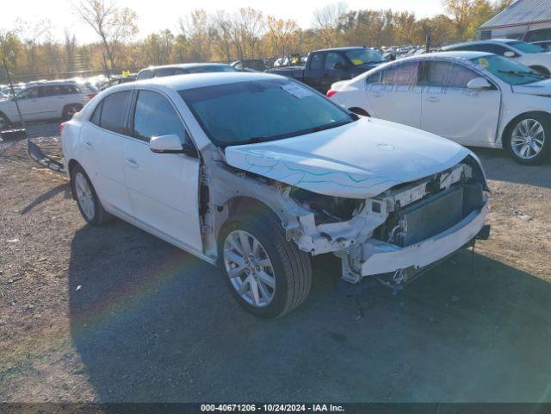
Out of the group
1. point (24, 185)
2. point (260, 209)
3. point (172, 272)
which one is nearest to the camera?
point (260, 209)

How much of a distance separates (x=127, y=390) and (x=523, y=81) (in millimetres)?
6961

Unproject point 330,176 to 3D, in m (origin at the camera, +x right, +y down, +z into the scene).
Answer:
(0.35, -0.19, 2.90)

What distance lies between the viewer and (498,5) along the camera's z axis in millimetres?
61562

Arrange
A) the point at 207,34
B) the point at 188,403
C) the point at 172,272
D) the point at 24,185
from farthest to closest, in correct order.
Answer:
the point at 207,34 → the point at 24,185 → the point at 172,272 → the point at 188,403

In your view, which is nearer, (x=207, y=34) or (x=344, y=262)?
(x=344, y=262)

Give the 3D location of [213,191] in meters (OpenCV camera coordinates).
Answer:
(-0.48, -0.12, 3.51)

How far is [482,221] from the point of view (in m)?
3.54

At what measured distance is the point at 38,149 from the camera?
862 cm

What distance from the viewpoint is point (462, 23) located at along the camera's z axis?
58.9 meters

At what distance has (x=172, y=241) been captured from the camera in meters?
4.08

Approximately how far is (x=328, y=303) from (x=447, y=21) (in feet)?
206

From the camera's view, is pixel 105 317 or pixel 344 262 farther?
pixel 105 317

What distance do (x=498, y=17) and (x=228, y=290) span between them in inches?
1713

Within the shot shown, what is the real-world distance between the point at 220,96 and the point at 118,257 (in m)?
2.03

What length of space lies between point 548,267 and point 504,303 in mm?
779

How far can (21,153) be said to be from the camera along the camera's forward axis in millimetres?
11570

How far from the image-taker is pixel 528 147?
21.8ft

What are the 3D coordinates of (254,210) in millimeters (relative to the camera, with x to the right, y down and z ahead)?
(-149, 21, 3223)

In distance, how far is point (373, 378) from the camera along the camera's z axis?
275 centimetres

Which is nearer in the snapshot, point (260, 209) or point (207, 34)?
point (260, 209)

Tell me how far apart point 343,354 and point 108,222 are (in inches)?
143

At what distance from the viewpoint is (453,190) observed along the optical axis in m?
3.39
